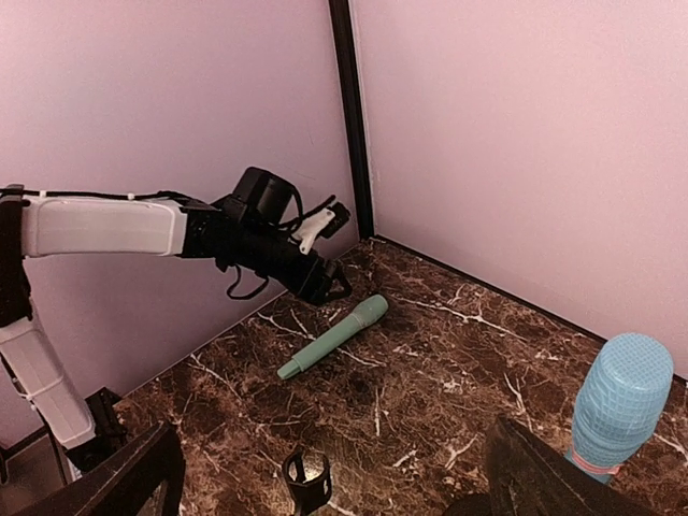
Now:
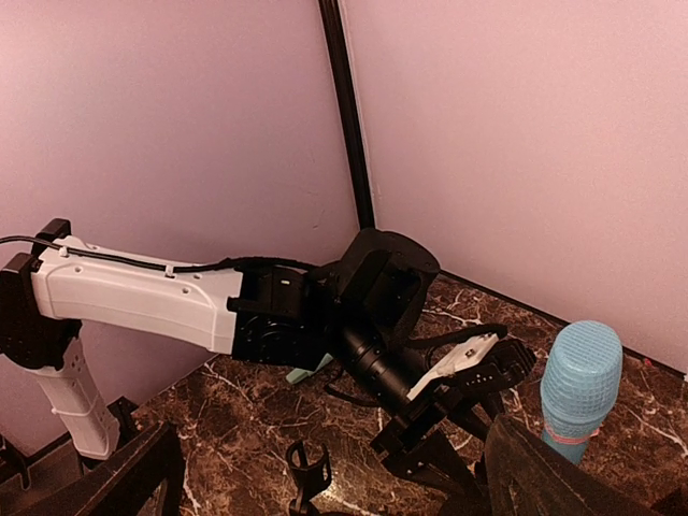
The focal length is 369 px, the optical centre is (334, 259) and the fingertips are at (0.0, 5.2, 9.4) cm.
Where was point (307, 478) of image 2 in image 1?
[307, 495]
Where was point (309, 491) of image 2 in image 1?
[308, 506]
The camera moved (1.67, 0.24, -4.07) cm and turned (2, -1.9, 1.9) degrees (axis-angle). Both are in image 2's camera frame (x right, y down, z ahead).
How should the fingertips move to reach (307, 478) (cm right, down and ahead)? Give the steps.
In image 1: (307, 495)
Lens distortion: too large to triangulate
Estimated depth ≈ 28.2 cm
Right of the camera ≈ -2.3 cm
Down from the camera ≈ 19.1 cm
Offset = (right, down, depth) - fingertips = (-2.3, 19.1, 28.2) - (0.0, 5.2, 9.4) = (-2.3, 13.9, 18.8) cm
Would the fingertips close on that exact spot? no
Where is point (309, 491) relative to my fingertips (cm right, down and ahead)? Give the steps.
In image 1: (308, 506)
Lens distortion: too large to triangulate
Estimated depth ≈ 28.7 cm
Right of the camera ≈ -2.3 cm
Down from the camera ≈ 20.9 cm
Offset = (right, down, depth) - fingertips = (-2.3, 20.9, 28.7) - (0.0, 5.2, 9.4) = (-2.3, 15.7, 19.3) cm
Would the fingertips close on that exact spot? no
